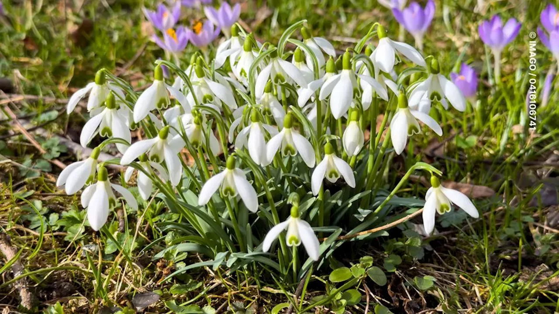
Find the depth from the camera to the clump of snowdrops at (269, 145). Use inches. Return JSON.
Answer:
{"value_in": 15.9}
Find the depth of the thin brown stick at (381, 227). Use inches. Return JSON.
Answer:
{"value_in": 17.6}
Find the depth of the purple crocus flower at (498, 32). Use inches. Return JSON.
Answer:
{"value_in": 24.4}
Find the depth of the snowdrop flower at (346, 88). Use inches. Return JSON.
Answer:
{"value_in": 15.8}
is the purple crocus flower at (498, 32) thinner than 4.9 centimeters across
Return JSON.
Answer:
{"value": true}
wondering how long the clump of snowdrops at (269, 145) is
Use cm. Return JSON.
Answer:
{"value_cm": 21.3}
